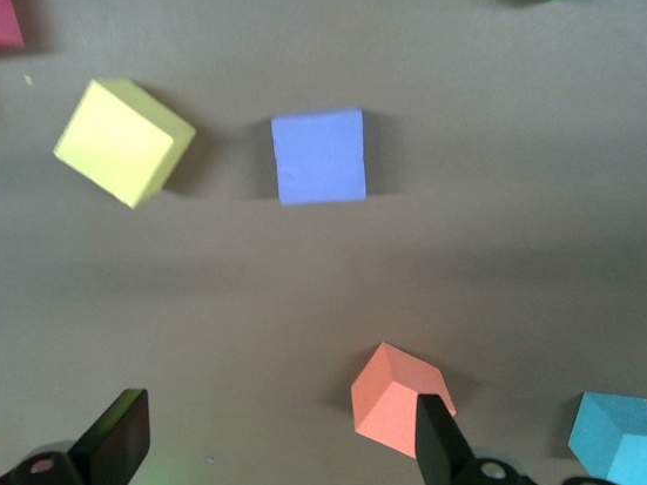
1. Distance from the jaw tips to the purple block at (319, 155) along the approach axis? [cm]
approximately 15 centimetres
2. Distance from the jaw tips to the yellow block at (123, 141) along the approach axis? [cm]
approximately 15 centimetres
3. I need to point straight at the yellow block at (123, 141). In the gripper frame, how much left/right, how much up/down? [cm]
12 centimetres left, 12 centimetres up
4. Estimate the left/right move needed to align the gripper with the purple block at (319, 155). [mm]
16 millimetres right
